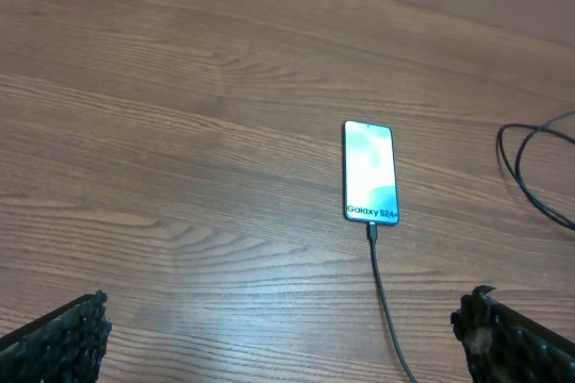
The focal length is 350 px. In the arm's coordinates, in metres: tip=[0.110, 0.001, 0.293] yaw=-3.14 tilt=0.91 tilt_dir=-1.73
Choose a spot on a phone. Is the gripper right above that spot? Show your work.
Phone: pixel (372, 201)
Going straight down, the gripper lands at: (212, 343)
Offset right in the picture ≈ 0.198 m
Offset up in the picture ≈ 0.179 m
Picture right, in the arm's axes = (cos(yaw), sin(yaw)) = (cos(-3.14), sin(-3.14)) = (-1.000, -0.002)
Picture up, in the arm's axes = (-sin(yaw), cos(yaw)) = (0.002, -1.000)
Move = offset right · picture right + offset up · picture up = 0.198 · (-1.000, -0.002) + 0.179 · (0.002, -1.000) = (-0.198, -0.179) m
Target = tip + move = (0.110, 0.001) + (-0.198, -0.179) = (-0.088, -0.178) m
Length of the move = √((-0.198)² + (-0.179)²) = 0.267 m
Lined up (within 0.02 m)? 0.267 ≥ 0.02, so no
